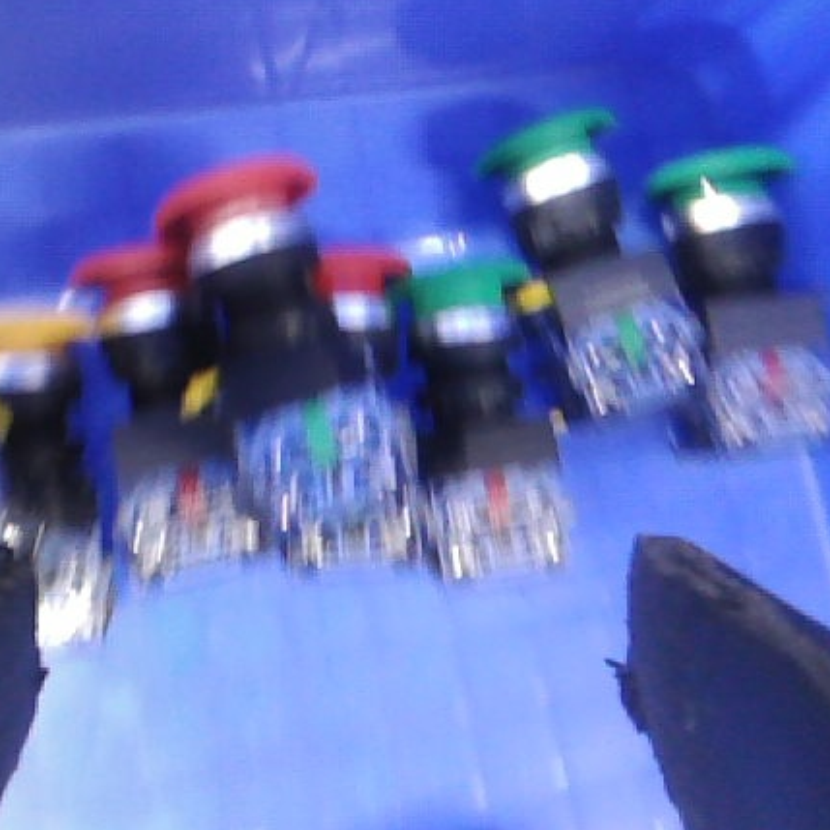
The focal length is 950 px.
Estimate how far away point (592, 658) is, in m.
0.257
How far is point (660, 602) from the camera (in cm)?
10.8
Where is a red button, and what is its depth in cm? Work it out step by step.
Location: (266, 182)
Endpoints: (156, 222), (309, 166)
Size in pixels = √((309 − 156)² + (222 − 166)²) = 163 px
Real size ≈ 3.6 cm
Depth = focal length × real size / size in pixels = 950 × 3.6 / 163 = 21.0 cm
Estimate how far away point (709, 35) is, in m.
0.266
